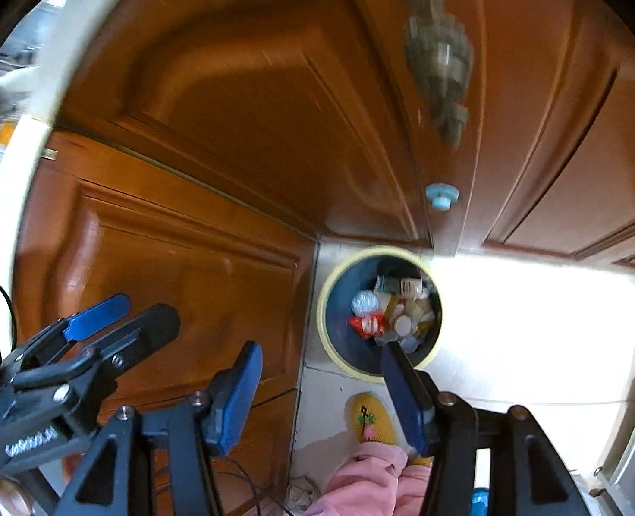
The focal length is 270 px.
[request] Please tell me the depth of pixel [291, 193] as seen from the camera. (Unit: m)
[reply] 0.38 meters.
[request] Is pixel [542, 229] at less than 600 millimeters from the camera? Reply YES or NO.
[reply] YES.
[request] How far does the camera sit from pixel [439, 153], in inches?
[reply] 7 inches.
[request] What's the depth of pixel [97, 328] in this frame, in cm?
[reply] 13 centimeters.
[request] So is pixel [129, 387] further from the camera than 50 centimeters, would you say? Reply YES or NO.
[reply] NO.
